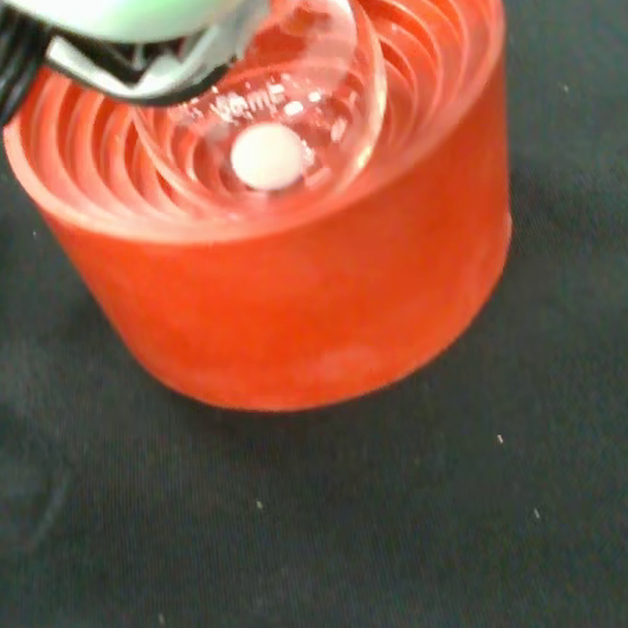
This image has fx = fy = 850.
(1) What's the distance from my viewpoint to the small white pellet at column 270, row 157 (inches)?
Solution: 6 in
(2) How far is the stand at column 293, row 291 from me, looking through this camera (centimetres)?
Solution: 14 cm
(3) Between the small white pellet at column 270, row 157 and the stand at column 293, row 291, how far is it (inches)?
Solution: 1 in
